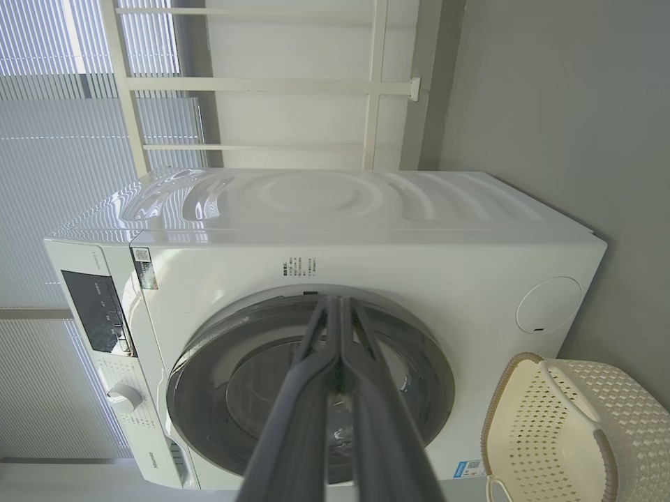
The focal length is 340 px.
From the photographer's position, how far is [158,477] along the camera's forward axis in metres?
0.60

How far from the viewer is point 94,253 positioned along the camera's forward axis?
1.375 feet

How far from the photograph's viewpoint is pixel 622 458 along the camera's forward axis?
330mm

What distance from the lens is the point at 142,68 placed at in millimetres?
904

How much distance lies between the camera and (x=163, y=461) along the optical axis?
22.75 inches

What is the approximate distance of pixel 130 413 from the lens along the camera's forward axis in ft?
1.74

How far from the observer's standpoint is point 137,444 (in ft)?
1.85

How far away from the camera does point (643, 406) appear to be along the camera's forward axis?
1.219ft
